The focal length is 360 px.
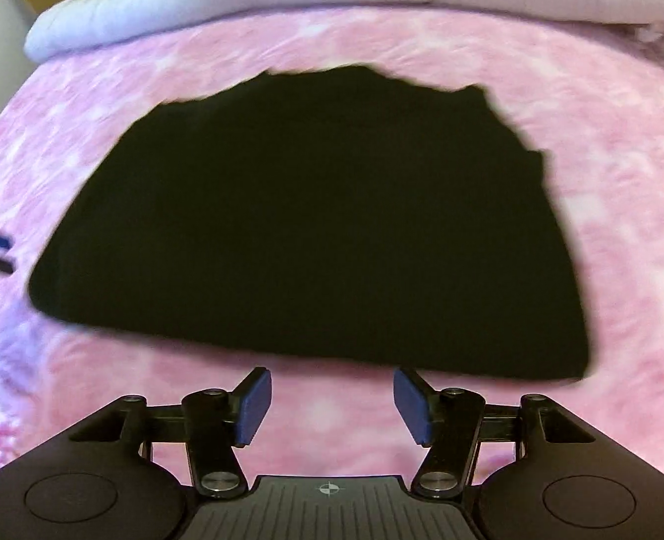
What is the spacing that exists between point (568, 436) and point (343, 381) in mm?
191

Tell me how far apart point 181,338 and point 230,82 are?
35.8cm

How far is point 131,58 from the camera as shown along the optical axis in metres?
0.55

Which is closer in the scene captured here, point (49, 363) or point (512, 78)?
point (49, 363)

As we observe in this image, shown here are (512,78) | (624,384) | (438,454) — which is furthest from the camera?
(512,78)

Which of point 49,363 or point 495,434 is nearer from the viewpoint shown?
point 495,434

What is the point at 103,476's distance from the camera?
5.0 centimetres

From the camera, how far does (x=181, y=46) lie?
528 millimetres

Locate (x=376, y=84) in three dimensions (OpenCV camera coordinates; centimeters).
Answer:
(5.1, -21.0, 37.9)

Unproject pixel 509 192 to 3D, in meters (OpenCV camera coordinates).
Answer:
(0.164, -0.073, 0.310)

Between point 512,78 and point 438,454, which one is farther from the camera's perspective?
point 512,78

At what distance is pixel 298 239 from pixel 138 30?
63.9 centimetres

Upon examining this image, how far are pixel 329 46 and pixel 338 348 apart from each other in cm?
42.9

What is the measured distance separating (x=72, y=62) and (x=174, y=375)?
828 mm

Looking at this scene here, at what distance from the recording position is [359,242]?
0.29 meters

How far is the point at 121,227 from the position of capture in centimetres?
33.9

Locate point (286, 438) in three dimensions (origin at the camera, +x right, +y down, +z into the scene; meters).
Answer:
(-0.031, 0.115, 0.234)

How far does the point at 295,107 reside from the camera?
37.8cm

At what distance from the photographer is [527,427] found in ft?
0.23

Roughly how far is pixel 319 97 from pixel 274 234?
18.1cm

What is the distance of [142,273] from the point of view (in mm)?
309

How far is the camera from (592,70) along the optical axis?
41.4 centimetres

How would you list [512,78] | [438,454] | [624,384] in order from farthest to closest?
[512,78] > [624,384] > [438,454]
